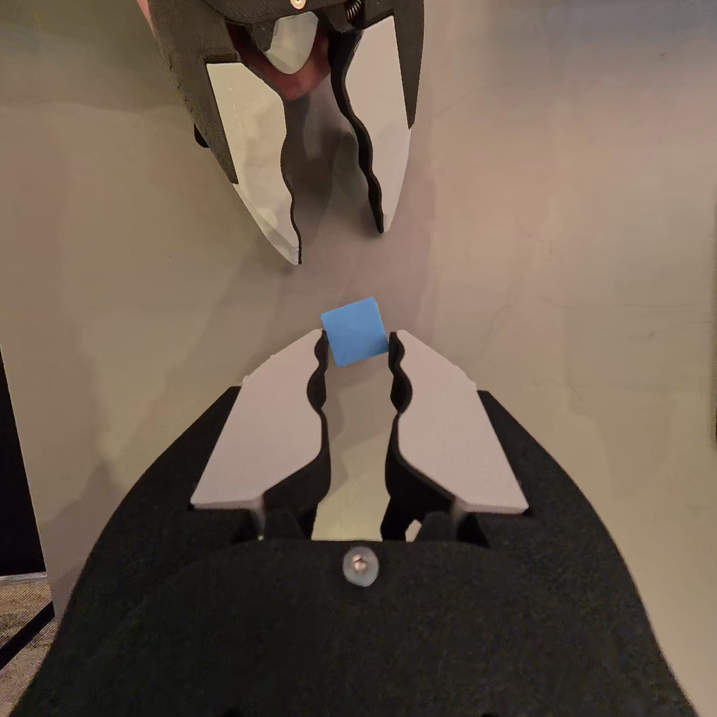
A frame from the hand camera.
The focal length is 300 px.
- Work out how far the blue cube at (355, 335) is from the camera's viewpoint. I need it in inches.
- It's 5.2 inches away.
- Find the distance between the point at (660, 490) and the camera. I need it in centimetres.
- The depth is 23.1 centimetres.
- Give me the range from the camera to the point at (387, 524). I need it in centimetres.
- Close to 22.4 centimetres.
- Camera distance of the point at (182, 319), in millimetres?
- 203 millimetres, roughly.
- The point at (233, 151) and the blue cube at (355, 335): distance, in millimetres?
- About 96 millimetres, straight-line.
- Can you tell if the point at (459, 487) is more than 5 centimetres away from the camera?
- yes
